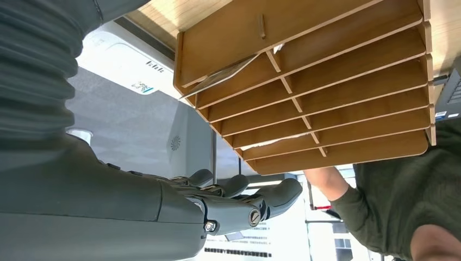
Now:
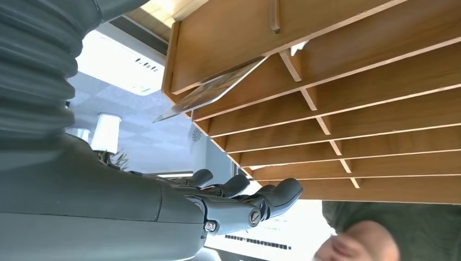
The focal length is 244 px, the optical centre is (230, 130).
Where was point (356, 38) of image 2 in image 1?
[314, 41]
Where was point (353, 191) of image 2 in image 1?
[321, 160]
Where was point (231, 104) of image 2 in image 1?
[228, 92]
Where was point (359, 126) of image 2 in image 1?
[321, 103]
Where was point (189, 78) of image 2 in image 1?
[194, 74]
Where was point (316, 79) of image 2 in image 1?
[291, 69]
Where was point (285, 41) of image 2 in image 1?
[270, 43]
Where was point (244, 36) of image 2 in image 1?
[240, 41]
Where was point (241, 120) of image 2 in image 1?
[235, 106]
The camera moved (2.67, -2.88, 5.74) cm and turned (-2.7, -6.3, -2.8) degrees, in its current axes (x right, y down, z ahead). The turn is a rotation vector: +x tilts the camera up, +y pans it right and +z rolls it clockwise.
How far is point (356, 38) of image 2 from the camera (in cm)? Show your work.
In image 1: (314, 41)
Lens distortion: small
Without the rotation = (314, 41) rotated by (2.7, 6.3, 2.8) degrees = (352, 28)
Disparity in y = 28 - 38 = -10 px
Pixels from centre = 28 - 130 = -102 px
Depth = (focal length * move down - pixels from centre * move ahead) / disparity = (244 * (-2.88) - (-102) * 5.74) / (-10) = (-702.72 - (-585.48)) / (-10) = -117.24 / (-10) = 11.7 cm
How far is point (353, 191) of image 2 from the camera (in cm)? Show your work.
In image 1: (321, 160)
Lens distortion: small
Without the rotation = (321, 160) rotated by (2.7, 6.3, 2.8) degrees = (351, 155)
Disparity in y = 155 - 191 = -36 px
Pixels from centre = 155 - 130 = 25 px
Depth = (focal length * move down - pixels from centre * move ahead) / disparity = (244 * (-2.88) - 25 * 5.74) / (-36) = (-702.72 - 143.5) / (-36) = -846.22 / (-36) = 23.5 cm
